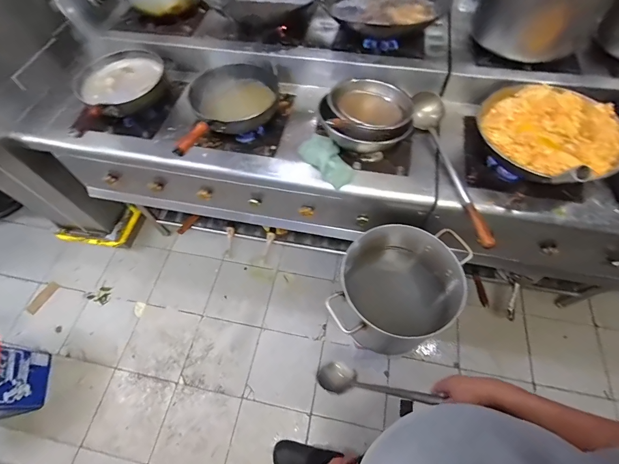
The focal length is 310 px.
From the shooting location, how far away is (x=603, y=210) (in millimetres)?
854

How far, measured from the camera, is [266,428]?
133.6 cm

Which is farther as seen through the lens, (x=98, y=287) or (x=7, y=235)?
(x=7, y=235)

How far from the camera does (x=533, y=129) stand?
906mm

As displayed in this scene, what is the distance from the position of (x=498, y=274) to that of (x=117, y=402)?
1832 mm

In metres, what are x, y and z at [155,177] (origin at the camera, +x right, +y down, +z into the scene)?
(-0.539, -0.190, 1.085)

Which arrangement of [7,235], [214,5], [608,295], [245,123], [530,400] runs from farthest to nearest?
[7,235] > [608,295] > [214,5] > [245,123] > [530,400]

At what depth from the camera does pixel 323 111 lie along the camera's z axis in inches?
34.44

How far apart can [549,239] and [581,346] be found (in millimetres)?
977

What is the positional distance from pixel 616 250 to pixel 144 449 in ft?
6.121

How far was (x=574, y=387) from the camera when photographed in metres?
1.407

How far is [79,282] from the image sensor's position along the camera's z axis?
167.2cm

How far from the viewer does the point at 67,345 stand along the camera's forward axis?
4.895ft

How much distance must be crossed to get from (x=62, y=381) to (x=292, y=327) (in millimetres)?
1090

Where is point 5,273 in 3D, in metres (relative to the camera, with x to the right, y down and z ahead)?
(-1.723, 0.238, 1.749)

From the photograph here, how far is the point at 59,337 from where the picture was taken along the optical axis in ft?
4.983

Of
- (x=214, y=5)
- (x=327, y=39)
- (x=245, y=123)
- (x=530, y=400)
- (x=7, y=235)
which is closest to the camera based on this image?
(x=530, y=400)

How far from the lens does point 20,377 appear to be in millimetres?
1295

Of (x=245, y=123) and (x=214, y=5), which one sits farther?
(x=214, y=5)

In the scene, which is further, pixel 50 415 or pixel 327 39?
pixel 50 415

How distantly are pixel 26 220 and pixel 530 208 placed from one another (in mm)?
2568

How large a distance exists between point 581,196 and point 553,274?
0.377 meters

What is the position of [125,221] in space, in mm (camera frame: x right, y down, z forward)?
(-975, -57, 1634)
